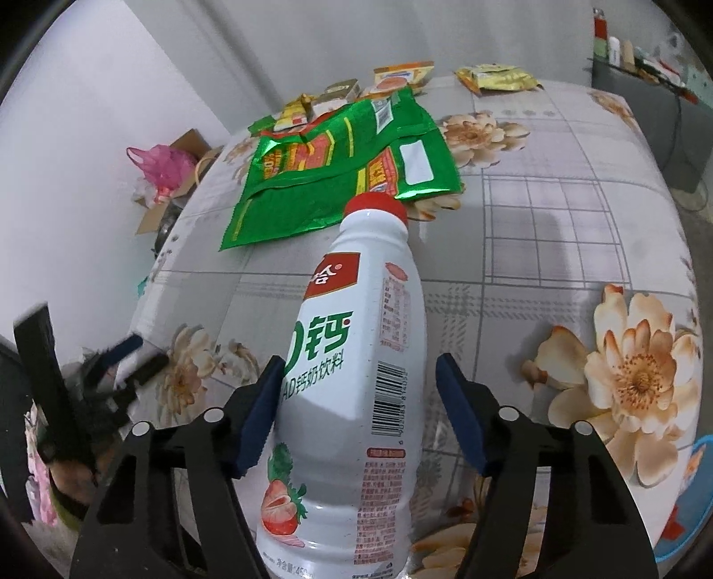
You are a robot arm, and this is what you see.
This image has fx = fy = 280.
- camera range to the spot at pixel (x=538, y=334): 124 mm
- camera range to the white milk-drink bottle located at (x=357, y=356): 91 mm
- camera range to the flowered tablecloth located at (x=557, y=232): 143 mm
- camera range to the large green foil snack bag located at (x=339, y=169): 246 mm
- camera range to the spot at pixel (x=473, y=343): 137 mm
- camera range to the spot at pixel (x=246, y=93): 901 mm
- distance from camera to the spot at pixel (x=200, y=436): 60 mm
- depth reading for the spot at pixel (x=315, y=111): 330 mm
